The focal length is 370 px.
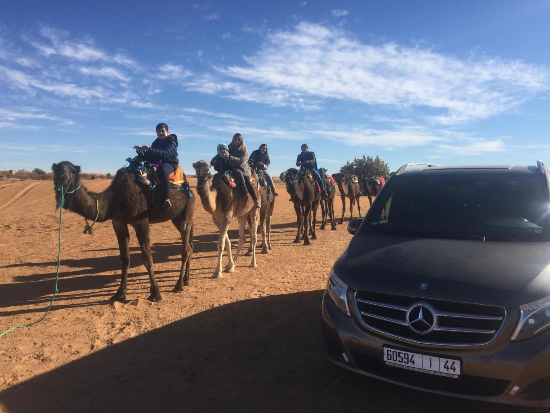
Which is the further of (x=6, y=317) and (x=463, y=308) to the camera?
(x=6, y=317)

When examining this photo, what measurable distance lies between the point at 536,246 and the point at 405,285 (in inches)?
55.1

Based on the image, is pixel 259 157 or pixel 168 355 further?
pixel 259 157

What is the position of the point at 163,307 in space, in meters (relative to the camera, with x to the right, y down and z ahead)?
(-1.83, 1.65, 6.12)

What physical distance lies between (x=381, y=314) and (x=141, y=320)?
3.81 metres

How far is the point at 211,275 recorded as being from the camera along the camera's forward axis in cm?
825

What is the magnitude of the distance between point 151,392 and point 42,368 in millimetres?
1467

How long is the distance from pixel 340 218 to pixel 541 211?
17.6 meters

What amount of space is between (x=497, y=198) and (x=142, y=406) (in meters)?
4.28

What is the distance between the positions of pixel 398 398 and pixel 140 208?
486 cm

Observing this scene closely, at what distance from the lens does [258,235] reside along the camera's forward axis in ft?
47.7

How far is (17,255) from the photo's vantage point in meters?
9.95

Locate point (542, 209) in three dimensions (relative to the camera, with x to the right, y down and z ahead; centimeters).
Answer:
(281, 3, 392)

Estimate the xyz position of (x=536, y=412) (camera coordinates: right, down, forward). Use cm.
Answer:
(216, 170, 309)

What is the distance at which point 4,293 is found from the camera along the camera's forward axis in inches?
272

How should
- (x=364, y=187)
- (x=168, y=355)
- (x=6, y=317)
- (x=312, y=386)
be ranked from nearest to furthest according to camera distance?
(x=312, y=386)
(x=168, y=355)
(x=6, y=317)
(x=364, y=187)

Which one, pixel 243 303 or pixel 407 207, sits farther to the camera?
pixel 243 303

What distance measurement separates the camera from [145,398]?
355 centimetres

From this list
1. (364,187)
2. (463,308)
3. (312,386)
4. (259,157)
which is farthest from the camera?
(364,187)

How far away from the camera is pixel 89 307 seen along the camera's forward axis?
6.12 m

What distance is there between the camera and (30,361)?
4.31 meters

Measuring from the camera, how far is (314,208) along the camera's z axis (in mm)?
13891

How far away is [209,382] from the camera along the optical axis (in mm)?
3801
